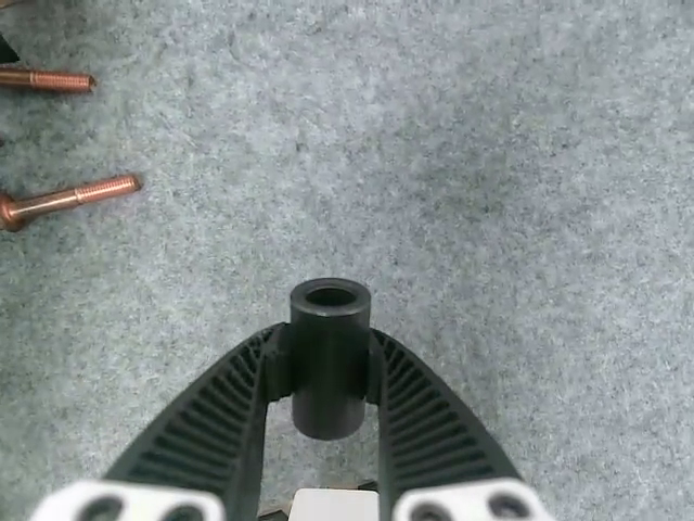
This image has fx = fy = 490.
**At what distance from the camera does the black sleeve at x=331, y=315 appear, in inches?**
Roughly 4.5 inches.

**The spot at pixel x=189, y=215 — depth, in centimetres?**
Depth: 26.3 centimetres.

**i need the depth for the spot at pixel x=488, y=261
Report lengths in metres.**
The camera is 0.263 metres from the spot at pixel x=488, y=261.

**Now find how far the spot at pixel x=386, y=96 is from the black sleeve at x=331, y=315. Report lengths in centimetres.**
Approximately 18.6 centimetres.

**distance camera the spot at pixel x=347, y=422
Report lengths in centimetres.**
The depth is 12.9 centimetres.

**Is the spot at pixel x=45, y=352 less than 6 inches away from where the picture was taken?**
no

